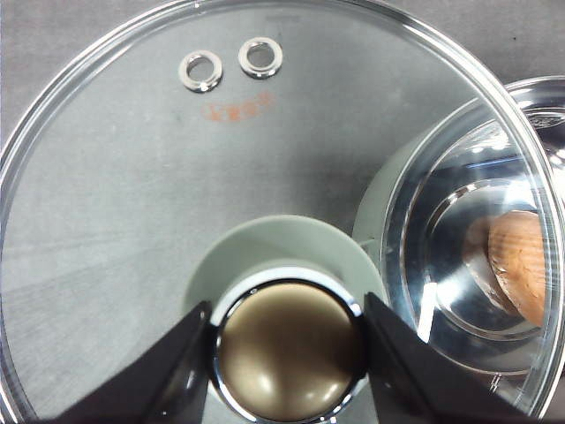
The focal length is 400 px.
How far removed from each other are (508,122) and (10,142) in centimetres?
19.0

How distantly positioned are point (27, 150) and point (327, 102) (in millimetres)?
304

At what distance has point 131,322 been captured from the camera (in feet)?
1.30

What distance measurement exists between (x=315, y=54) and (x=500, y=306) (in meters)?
0.30

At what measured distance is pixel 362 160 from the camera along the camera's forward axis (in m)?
0.40

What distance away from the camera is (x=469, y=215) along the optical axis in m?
0.35

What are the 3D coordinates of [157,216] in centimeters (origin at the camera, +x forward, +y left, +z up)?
(40.7, 13.8, -0.6)

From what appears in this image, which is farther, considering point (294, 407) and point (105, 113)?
point (105, 113)

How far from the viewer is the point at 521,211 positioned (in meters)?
0.31

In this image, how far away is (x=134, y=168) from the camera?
412 mm

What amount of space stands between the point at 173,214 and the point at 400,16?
0.31 metres

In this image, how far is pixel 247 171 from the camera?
1.331 feet

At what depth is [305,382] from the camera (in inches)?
4.05

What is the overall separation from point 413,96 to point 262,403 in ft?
1.20

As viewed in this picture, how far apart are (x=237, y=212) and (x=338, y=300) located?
12.10 inches

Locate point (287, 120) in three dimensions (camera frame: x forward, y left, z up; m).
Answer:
(0.408, 0.007, 0.093)

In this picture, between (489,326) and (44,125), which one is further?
(489,326)

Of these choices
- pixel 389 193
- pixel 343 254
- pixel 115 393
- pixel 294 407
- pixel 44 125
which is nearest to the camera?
pixel 115 393

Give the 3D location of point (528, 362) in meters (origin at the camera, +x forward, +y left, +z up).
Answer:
(0.323, -0.188, -0.121)

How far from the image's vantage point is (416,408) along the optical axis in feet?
0.28

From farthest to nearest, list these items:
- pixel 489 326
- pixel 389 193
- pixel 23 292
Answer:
pixel 23 292
pixel 489 326
pixel 389 193

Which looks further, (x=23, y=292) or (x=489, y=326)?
(x=23, y=292)

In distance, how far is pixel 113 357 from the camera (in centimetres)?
39.4
